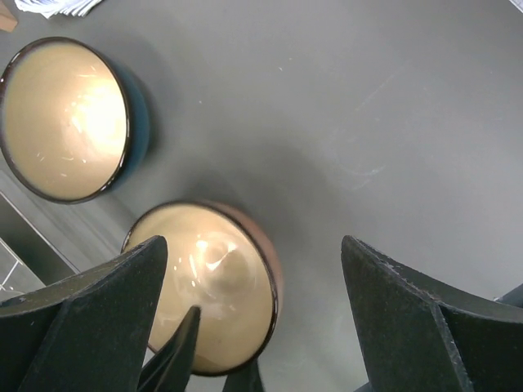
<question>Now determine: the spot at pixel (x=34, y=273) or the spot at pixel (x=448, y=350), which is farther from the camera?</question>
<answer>The spot at pixel (x=34, y=273)</answer>
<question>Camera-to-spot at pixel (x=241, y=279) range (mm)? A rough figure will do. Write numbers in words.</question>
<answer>Two hundred fifty-five millimetres</answer>
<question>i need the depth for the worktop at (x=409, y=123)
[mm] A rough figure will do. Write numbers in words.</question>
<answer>Two hundred thirty-eight millimetres</answer>
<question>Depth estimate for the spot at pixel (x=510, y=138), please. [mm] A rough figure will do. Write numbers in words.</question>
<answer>Two hundred twenty-three millimetres</answer>
